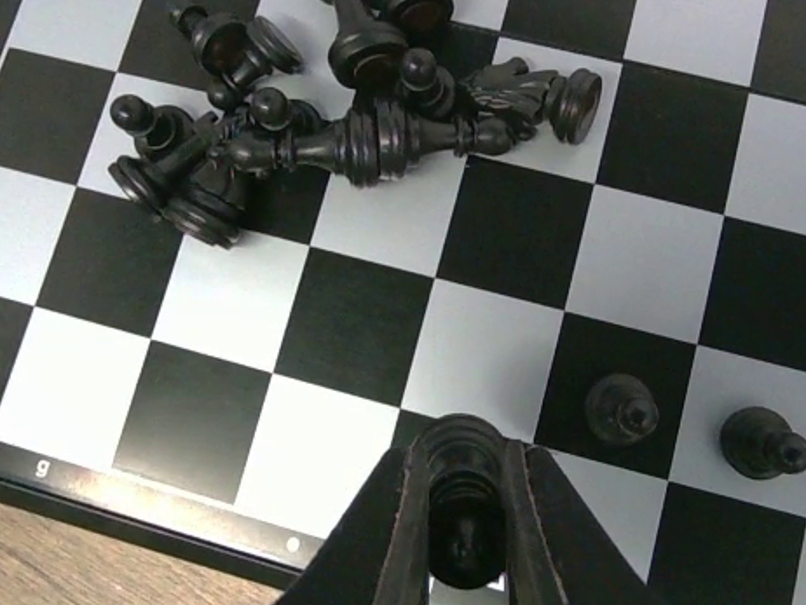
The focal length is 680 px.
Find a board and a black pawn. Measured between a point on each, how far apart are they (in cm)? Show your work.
Board: pixel (773, 227), depth ≈ 16.1 cm
Black pawn: pixel (761, 445), depth ≈ 14.2 cm
Gap across the image ≈ 4.8 cm
Depth gap = 16.1 - 14.2 = 1.9 cm
Distance = √(gap across the image² + depth gap²) = √(4.8² + 1.9²) = 5.2 cm
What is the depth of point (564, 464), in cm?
15.5
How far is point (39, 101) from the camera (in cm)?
17.6
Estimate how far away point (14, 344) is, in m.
0.17
